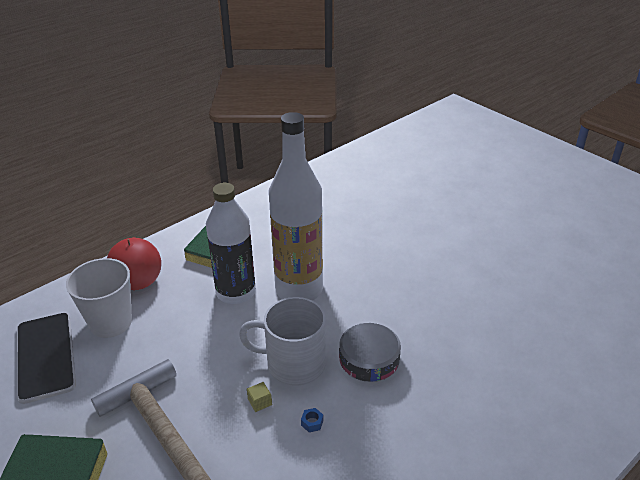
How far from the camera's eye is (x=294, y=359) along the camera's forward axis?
86.7 centimetres

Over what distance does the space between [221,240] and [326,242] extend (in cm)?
24.7

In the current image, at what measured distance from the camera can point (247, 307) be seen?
1.02m

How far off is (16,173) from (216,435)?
2.36 meters

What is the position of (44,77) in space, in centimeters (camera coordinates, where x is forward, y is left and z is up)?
(356.3, 148.3, 87.4)

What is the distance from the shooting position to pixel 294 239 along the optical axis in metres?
0.94

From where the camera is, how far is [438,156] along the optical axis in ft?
4.45

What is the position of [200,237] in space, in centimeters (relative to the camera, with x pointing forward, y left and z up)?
(111.5, 20.1, 0.4)

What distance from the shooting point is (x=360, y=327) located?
93.6 centimetres

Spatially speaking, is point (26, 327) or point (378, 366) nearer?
point (378, 366)

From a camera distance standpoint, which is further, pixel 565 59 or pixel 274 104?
pixel 565 59

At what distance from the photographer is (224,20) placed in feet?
7.97

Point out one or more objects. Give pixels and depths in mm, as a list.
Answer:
- bottle [296, 217]: 921 mm
- hammer [153, 415]: 834 mm

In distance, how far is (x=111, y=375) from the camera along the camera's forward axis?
0.92m

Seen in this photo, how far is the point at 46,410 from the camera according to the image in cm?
87.2

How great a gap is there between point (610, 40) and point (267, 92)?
2.51 m

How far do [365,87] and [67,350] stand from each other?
2732mm

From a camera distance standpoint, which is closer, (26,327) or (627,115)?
(26,327)
